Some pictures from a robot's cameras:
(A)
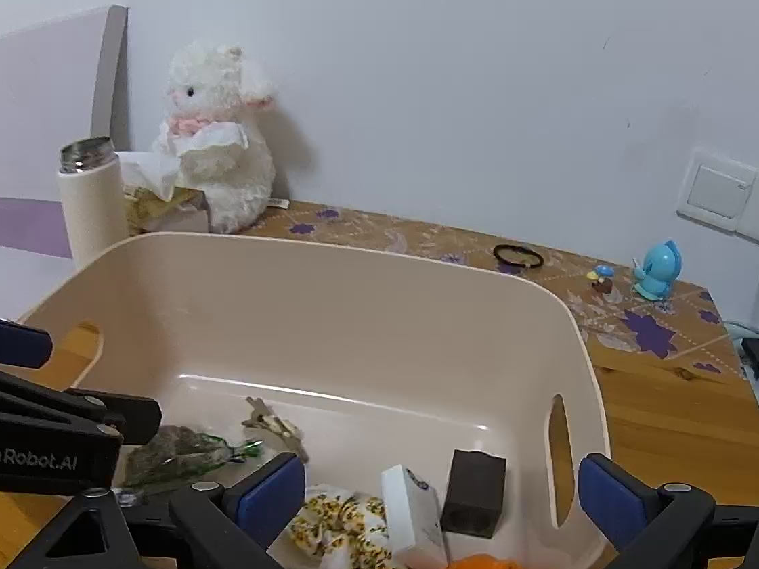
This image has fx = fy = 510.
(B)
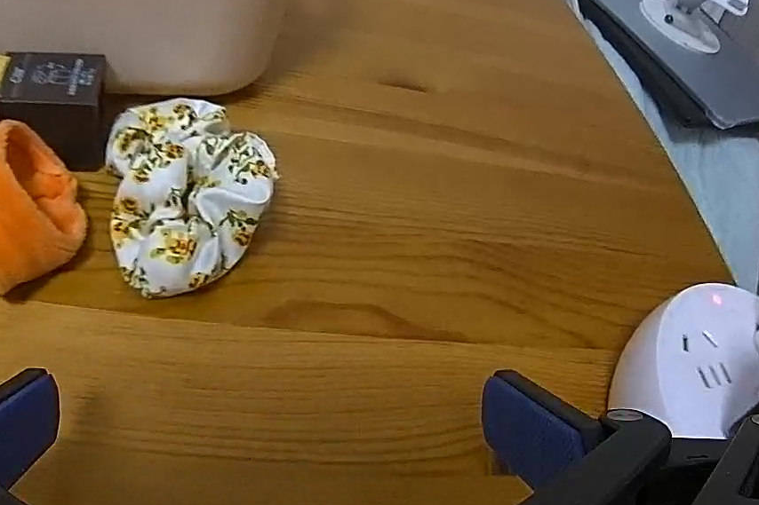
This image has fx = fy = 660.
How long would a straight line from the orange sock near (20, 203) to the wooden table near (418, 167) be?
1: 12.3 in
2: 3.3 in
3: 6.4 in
3
